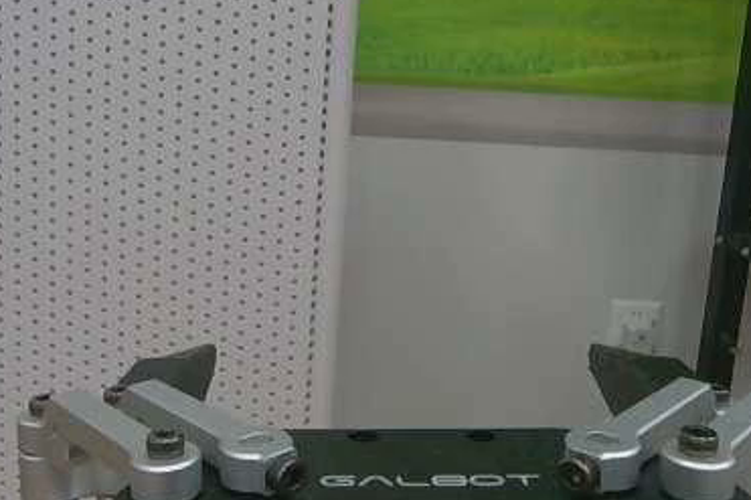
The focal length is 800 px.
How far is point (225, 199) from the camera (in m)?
0.777
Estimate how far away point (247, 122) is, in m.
0.766
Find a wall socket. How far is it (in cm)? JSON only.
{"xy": [636, 318], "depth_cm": 135.2}
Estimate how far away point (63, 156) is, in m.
0.765
